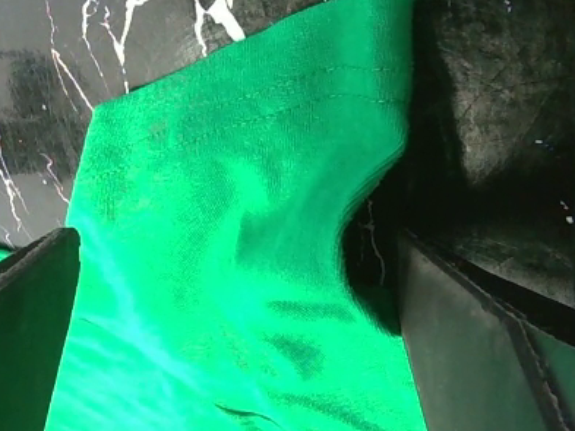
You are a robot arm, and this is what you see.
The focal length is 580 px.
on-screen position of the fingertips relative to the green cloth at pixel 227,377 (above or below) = Above.
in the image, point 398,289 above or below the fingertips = Below.
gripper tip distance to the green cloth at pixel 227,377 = 0.09 m.
